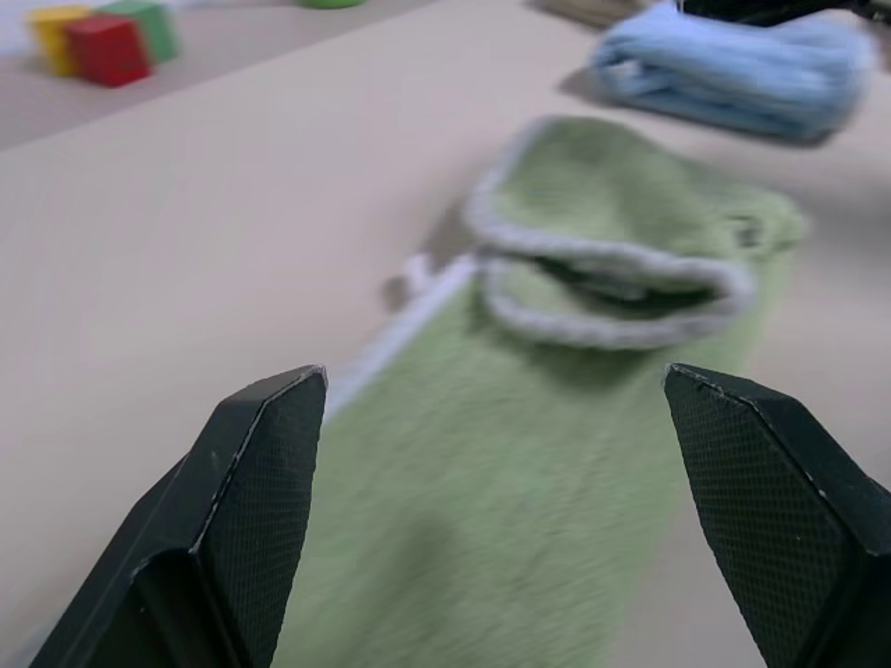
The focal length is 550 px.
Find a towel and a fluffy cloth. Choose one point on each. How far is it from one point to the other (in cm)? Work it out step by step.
Towel: at (499, 473), depth ≈ 16.1 cm
Fluffy cloth: at (790, 80), depth ≈ 31.9 cm
Gap in the image plane ≈ 26.8 cm
Depth gap = 31.9 - 16.1 = 15.8 cm
Straight-line distance = √(gap in the image plane² + depth gap²) = √(26.8² + 15.8²) = 31.1 cm
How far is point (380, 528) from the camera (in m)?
0.147
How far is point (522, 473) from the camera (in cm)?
16.1
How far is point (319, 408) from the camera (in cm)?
10.1
